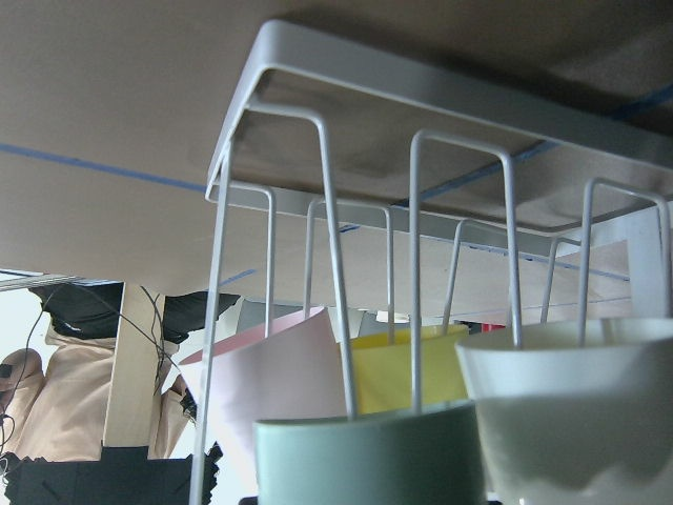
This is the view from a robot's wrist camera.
Can you tell how far the spot at pixel 307,104 is from the camera? No need to be exact. Tell me briefly.
Roughly 18 cm from the viewpoint.
Can you tell how far the spot at pixel 206,253 is from the camera? No need to be exact. Tell me briefly.
Roughly 43 cm from the viewpoint.
Can you tell how far the spot at pixel 86,177 is from the camera? No need to be exact. Tell me briefly.
Roughly 26 cm from the viewpoint.
Can you tell how far the spot at pixel 509,183 is from the camera? No need to be exact. Tell me briefly.
Roughly 19 cm from the viewpoint.
Can you tell how far the spot at pixel 636,385 is from the camera? No need to be exact. Tell me briefly.
Roughly 14 cm from the viewpoint.
Can you tell how far the spot at pixel 393,83 is from the camera? No need to be exact. Tell me briefly.
Roughly 14 cm from the viewpoint.
How far is the spot at pixel 386,445 from where the picture was taken? No need to be exact. Tell me briefly.
Approximately 12 cm.
From the spot at pixel 509,183, how far is the spot at pixel 206,253? No need to be exact. Answer in a sentence.
My estimate is 31 cm.
